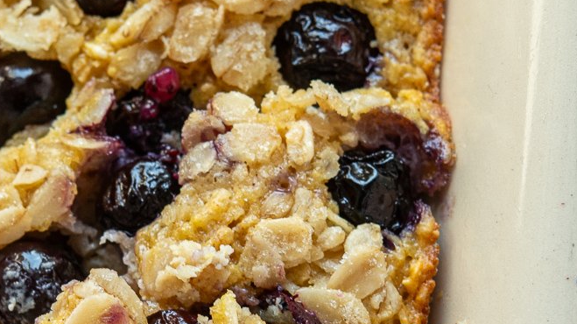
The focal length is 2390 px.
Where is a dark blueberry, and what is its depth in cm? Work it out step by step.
Location: (327, 45)
Edges: (273, 44), (377, 49)
Apparent span = √((377 − 273)² + (49 − 44)²) = 104 px
Actual span ≈ 1.4 cm
Depth = focal length × actual span ÷ apparent span = 2390 × 1.4 ÷ 104 = 32.2 cm
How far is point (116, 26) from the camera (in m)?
0.334
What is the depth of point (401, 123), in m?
0.326
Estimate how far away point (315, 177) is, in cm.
32.2
